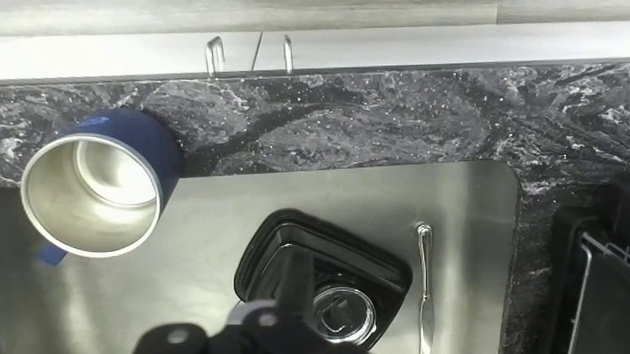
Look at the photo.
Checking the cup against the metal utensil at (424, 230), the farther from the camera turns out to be the metal utensil.
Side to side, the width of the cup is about 12 cm.
